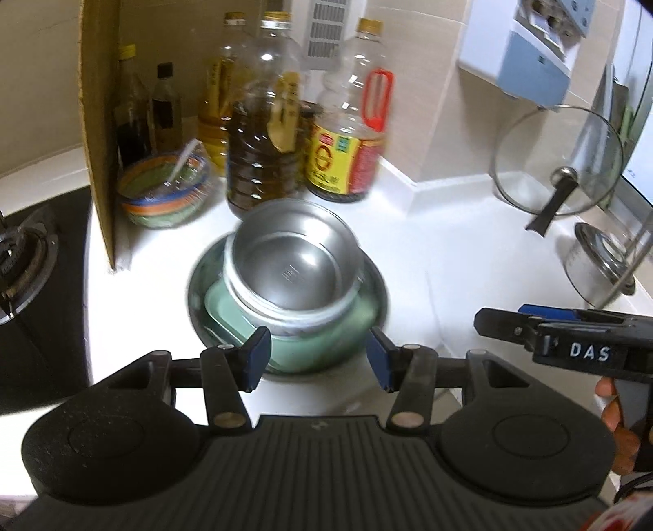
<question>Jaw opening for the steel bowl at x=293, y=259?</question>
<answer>around 11.8 cm</answer>
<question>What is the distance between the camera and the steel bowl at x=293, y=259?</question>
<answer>around 29.9 cm</answer>
